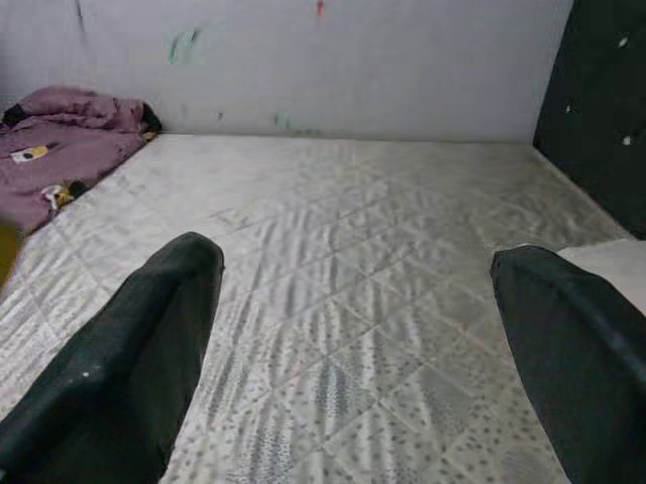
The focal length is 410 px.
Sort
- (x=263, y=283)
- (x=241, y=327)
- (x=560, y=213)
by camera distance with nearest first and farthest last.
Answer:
1. (x=241, y=327)
2. (x=263, y=283)
3. (x=560, y=213)

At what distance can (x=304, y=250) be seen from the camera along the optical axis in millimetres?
837

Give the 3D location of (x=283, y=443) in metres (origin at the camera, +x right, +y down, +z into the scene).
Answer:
(-0.049, 0.247, 0.496)

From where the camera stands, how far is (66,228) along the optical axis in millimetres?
908

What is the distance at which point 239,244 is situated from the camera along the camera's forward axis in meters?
0.852

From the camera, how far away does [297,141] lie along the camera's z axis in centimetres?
136.0

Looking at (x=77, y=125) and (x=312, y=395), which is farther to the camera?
(x=77, y=125)

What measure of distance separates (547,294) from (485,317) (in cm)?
66.2

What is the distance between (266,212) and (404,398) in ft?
1.816

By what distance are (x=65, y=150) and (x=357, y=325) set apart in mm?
1042

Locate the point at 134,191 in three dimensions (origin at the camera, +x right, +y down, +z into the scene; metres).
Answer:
(-0.485, -0.122, 1.058)

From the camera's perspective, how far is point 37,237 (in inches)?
34.54

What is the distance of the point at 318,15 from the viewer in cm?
122.3

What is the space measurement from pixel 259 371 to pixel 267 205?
19.45 inches

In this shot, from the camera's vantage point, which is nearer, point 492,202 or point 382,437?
point 382,437

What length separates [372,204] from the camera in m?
1.010

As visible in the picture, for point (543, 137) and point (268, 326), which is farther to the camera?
point (543, 137)

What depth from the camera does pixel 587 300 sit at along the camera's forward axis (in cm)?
7.1

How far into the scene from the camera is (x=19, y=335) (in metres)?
0.642

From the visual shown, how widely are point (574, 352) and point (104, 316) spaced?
8.0cm

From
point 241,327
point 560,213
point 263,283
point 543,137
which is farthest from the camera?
point 543,137

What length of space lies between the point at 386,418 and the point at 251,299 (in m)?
0.302

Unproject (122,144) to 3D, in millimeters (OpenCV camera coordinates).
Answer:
(-606, -283, 1241)
